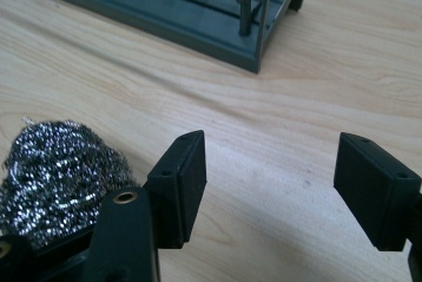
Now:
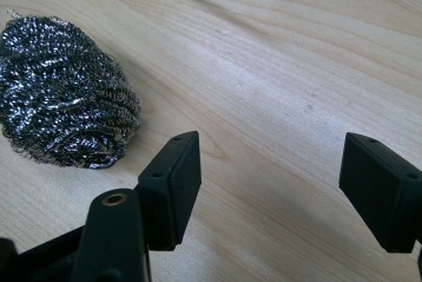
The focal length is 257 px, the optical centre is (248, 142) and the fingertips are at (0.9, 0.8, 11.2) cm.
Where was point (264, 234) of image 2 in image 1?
out of view
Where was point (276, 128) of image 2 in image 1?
[279, 206]
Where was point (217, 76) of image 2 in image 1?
[216, 161]
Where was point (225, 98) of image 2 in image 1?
[226, 182]
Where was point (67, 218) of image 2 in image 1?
out of view
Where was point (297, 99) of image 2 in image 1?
[294, 176]
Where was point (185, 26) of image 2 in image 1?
[183, 119]
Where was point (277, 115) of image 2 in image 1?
[278, 193]
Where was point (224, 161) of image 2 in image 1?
[231, 245]
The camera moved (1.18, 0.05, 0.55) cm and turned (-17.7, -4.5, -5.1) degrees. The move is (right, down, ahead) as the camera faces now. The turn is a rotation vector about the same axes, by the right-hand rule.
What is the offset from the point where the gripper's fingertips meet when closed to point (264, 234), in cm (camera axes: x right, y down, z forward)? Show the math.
Same point in image 1: out of view, so can't triangulate
Depth ≈ 12.4 cm
Right of the camera = (x − centre x) × depth / focal length = (264 − 248) × 12.4 / 257 = 0.8 cm
Down from the camera = (y − centre y) × depth / focal length = (234 − 142) × 12.4 / 257 = 4.4 cm
From the fingertips = (right, down, depth) − fingertips = (0.8, 4.4, 12.4) − (0.9, 0.8, 11.2) = (-0.1, 3.6, 1.2) cm
Would closing now pinch that exact spot? no
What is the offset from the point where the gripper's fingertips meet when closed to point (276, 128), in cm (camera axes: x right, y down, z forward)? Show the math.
Same point in image 1: (279, 206)
Lens distortion: small
Without the rotation = (279, 206) rotated by (17.7, 4.5, 5.1) degrees = (296, 129)
Parallax in x = 296 − 276 = 20 px
Pixels from centre = 296 − 248 = 48 px
Depth = (focal length × move right − pixels from centre × move ahead) / parallax = (257 × 1.18 − 48 × 0.55) / 20 = (303.26 − 26.4) / 20 = 276.86 / 20 = 13.8 cm
Right of the camera = (x − centre x) × depth / focal length = (276 − 248) × 13.8 / 257 = 1.5 cm
Down from the camera = (y − centre y) × depth / focal length = (128 − 142) × 13.8 / 257 = -0.8 cm
From the fingertips = (right, down, depth) − fingertips = (1.5, -0.8, 13.8) − (0.9, 0.8, 11.2) = (0.6, -1.6, 2.6) cm
Would closing now pinch that exact spot? no
